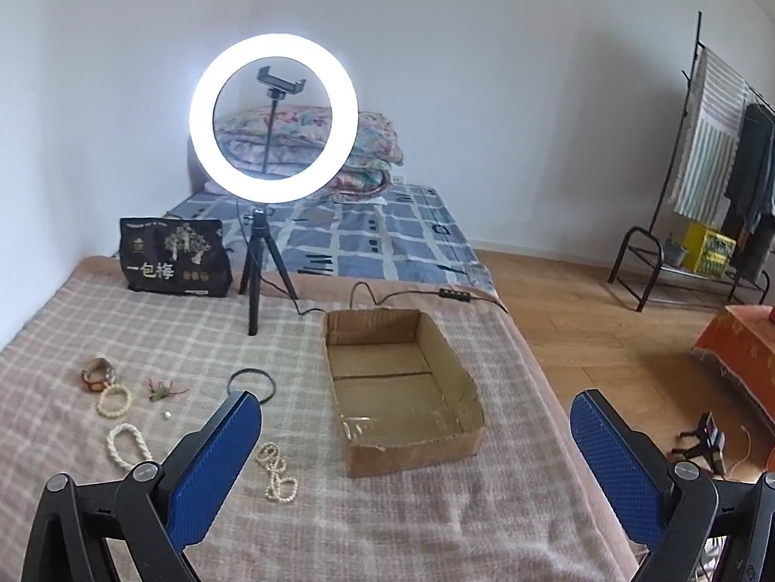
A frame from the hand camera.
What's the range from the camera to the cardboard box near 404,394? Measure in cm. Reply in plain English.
50.3 centimetres.
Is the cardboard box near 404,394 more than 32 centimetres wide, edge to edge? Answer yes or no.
no
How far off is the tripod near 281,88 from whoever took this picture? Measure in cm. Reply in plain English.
43.4 centimetres from the camera.
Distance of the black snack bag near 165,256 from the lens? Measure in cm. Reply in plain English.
Looks like 57.5 centimetres.
